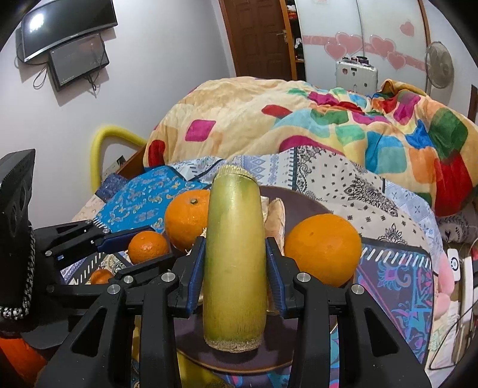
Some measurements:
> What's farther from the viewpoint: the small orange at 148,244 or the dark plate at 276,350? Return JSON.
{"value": "small orange"}
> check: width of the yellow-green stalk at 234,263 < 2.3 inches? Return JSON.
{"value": true}
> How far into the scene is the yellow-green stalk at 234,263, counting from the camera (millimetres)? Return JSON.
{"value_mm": 92}
